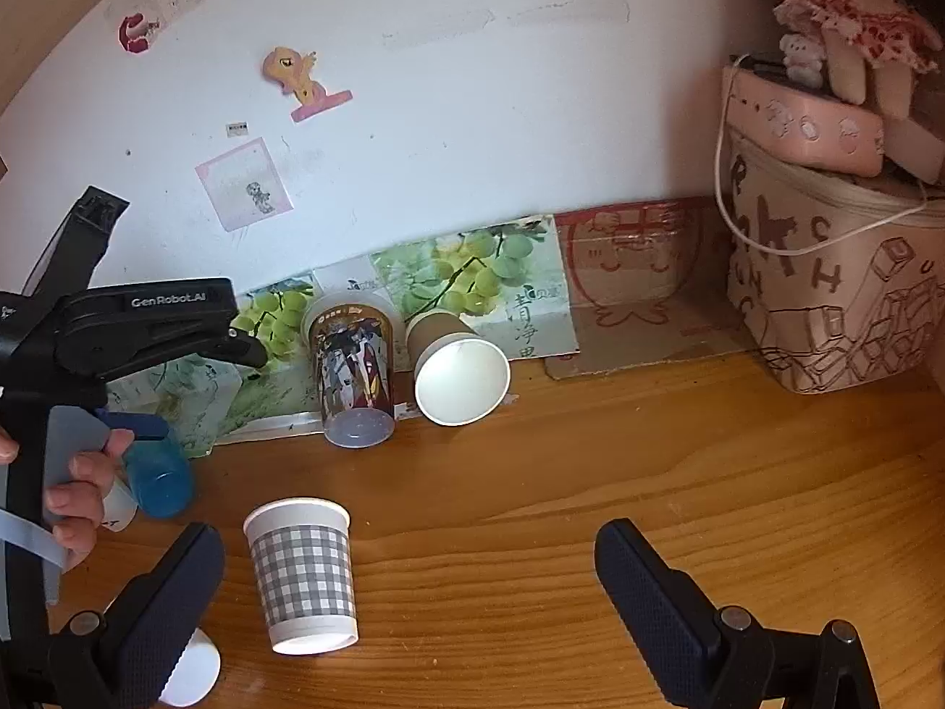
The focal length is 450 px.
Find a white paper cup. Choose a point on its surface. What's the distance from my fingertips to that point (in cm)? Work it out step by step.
Where the fingertips would meet: at (415, 519), depth ≈ 12.9 cm
White paper cup: at (459, 368), depth ≈ 31.7 cm
Ahead = object depth - fingertip depth = 31.7 - 12.9 = 18.8 cm
Right of the fingertips ≈ 3.3 cm
Down from the fingertips ≈ -5.5 cm
Total distance = √(ahead² + right² + down²) = √(18.8² + 3.3² + (-5.5)²) = 19.9 cm
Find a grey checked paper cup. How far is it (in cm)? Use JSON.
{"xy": [297, 539], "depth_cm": 24.5}
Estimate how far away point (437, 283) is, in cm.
38.6
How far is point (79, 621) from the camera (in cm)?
6.2
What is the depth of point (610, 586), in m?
0.098
